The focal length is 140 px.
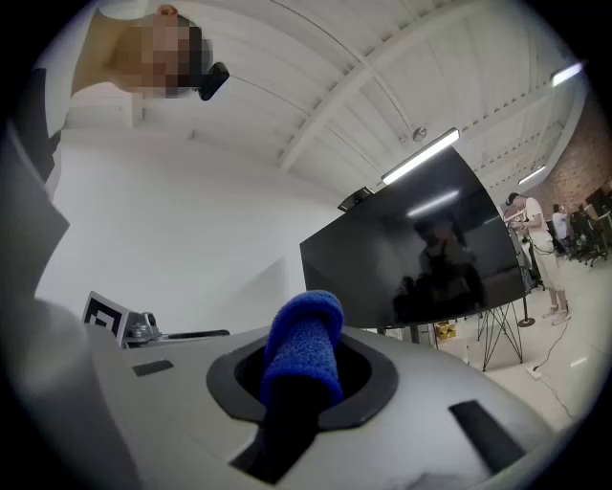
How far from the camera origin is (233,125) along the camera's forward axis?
1106 millimetres

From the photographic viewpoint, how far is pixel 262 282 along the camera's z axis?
3.399 ft

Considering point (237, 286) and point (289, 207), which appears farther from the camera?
point (289, 207)

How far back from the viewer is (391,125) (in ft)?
4.128

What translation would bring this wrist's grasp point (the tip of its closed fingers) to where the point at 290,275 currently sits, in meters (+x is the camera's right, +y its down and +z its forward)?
(-0.144, 0.195, 1.100)

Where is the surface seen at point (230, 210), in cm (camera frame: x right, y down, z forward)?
(-63.5, -29.6, 109.3)

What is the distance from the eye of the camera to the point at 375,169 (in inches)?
75.60

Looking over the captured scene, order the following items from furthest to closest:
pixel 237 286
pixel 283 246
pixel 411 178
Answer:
pixel 283 246
pixel 237 286
pixel 411 178

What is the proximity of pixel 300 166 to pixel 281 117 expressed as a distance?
67.4 cm

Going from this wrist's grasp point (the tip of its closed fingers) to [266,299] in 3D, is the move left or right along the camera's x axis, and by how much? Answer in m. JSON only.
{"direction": "left", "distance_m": 0.298}

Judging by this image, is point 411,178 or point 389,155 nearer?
point 411,178

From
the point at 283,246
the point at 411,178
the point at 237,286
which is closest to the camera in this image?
the point at 411,178

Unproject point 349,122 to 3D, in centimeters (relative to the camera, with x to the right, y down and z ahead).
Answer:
(44.6, -132.3, 125.0)

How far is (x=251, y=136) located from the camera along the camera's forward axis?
1.260 metres

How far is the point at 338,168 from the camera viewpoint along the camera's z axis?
1871 millimetres

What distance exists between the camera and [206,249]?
2.852 ft

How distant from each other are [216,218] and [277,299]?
77.5 centimetres

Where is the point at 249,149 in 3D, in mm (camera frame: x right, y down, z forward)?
(-668, -1091, 1400)

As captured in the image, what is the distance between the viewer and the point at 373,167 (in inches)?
74.39

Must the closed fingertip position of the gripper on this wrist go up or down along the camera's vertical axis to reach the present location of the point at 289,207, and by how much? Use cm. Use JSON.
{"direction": "up", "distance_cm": 47.2}

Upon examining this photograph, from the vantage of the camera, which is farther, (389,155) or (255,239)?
(389,155)

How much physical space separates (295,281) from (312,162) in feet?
4.865

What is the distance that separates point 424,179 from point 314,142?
1.375m

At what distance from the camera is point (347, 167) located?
1.850 metres

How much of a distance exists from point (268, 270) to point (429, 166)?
118.9cm

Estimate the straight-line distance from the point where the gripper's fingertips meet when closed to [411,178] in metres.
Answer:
0.754

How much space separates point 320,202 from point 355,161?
2.451 ft
